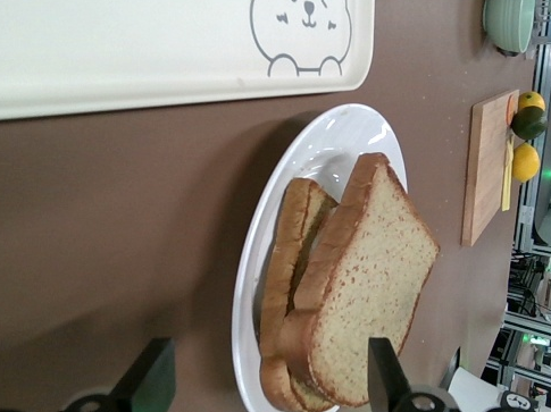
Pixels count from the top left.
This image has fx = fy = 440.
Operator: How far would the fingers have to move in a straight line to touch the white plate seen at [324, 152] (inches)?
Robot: Around 6.1 inches.
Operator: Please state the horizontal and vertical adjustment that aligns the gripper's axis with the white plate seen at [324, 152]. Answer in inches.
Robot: Right: 1.1 inches, up: 2.9 inches.
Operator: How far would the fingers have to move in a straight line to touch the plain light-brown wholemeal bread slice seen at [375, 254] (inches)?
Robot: Around 5.0 inches.
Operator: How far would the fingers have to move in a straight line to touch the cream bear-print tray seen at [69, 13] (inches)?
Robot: Around 5.7 inches.
